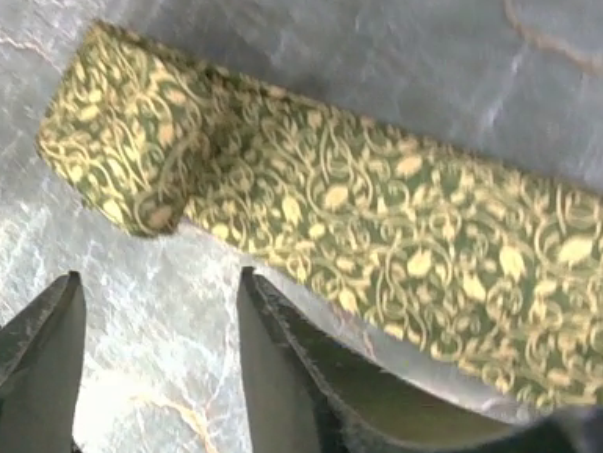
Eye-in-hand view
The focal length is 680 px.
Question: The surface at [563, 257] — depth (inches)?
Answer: Estimated at 6.8 inches.

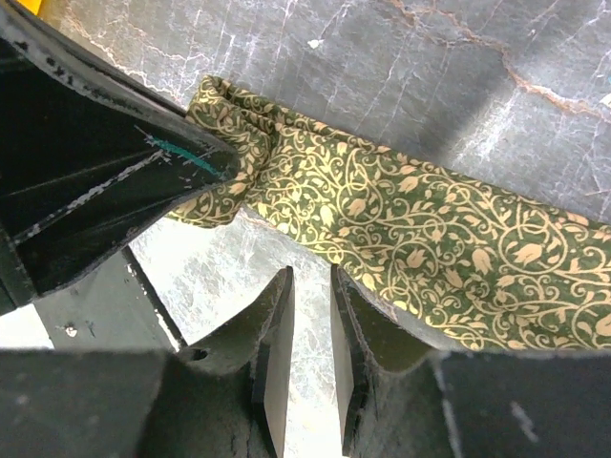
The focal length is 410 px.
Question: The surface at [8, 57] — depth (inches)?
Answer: Estimated at 3.2 inches.

